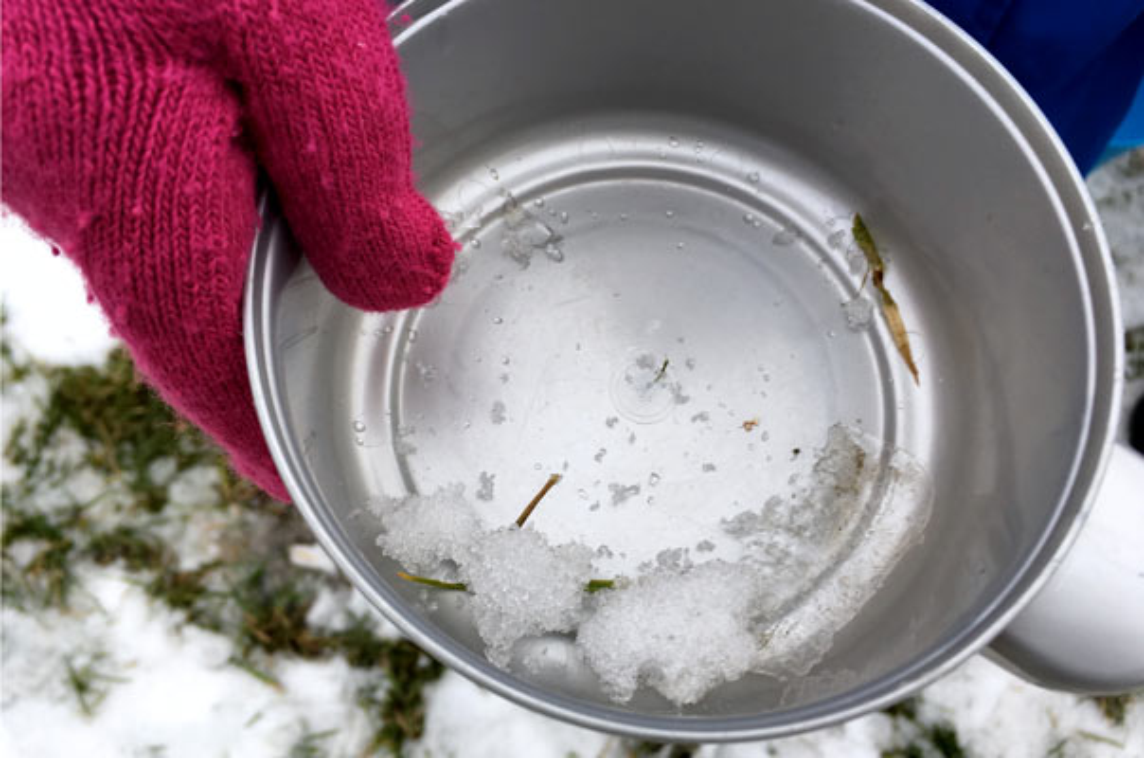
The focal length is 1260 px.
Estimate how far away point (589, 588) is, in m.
0.20
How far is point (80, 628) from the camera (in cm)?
23.8
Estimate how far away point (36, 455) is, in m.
0.24
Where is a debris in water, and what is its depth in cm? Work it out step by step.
Position in the image: (885, 294)
Opposite edges: (855, 215), (917, 383)
Apparent span = sqrt((917 - 855)^2 + (383 - 215)^2) = 179 px
Real span: about 3.0 cm
Distance = focal length * real span / apparent span = 1260 * 3.0 / 179 = 21.1 cm
